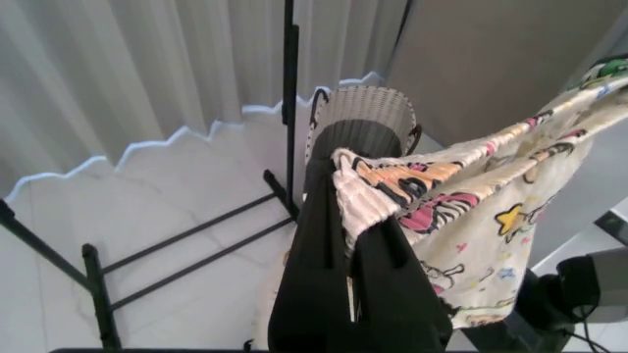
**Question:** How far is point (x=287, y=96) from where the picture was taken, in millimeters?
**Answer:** From where the picture was taken, point (x=287, y=96) is about 904 millimeters away.

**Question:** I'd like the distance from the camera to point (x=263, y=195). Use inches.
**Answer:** Point (x=263, y=195) appears at a camera distance of 53.1 inches.

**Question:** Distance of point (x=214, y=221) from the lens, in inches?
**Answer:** The range from the camera to point (x=214, y=221) is 48.6 inches.

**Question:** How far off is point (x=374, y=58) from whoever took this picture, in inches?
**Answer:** Measured from the camera, point (x=374, y=58) is 75.6 inches away.

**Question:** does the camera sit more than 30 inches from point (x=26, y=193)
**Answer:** yes

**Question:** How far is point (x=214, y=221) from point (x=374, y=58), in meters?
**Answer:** distance from point (x=214, y=221) to point (x=374, y=58) is roughly 1.353 meters

